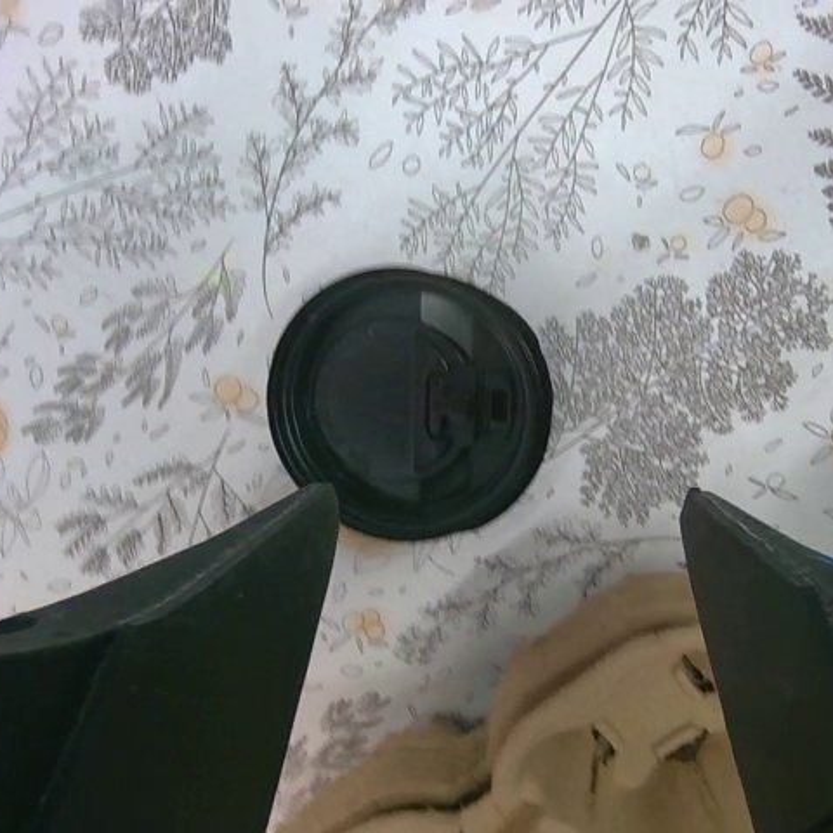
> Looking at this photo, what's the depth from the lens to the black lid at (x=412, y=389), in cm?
23.8
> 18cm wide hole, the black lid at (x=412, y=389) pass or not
Yes.
